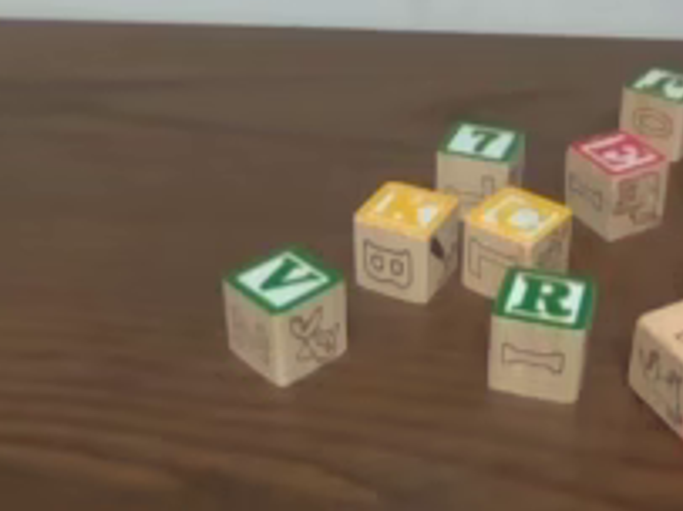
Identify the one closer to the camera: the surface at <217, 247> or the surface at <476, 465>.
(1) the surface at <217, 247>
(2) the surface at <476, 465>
2
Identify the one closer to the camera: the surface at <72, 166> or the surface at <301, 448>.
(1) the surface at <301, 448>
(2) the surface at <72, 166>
1
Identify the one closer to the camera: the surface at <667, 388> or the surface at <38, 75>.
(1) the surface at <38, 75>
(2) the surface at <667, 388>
2
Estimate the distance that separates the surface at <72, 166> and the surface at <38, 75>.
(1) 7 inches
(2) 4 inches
2
